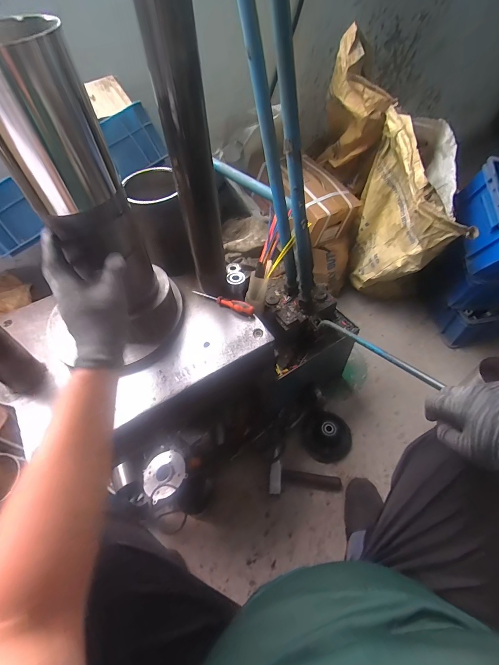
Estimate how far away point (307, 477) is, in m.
0.869
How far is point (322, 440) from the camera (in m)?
0.900
